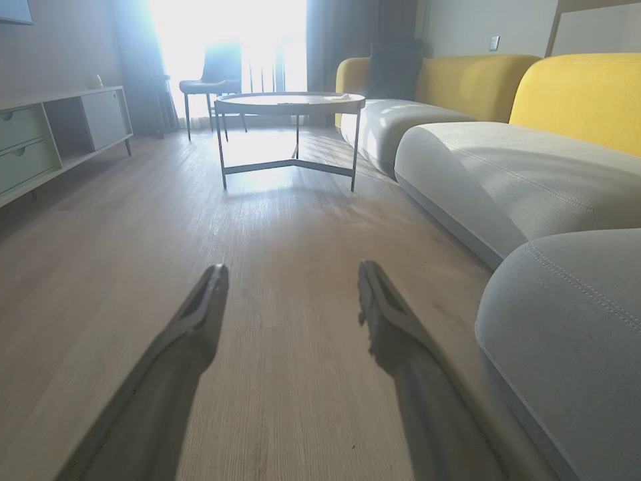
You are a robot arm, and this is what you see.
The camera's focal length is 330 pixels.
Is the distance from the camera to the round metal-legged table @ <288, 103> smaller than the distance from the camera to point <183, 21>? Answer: yes
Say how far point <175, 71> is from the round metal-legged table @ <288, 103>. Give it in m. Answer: 2.3 m
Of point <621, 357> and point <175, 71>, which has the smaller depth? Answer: point <621, 357>
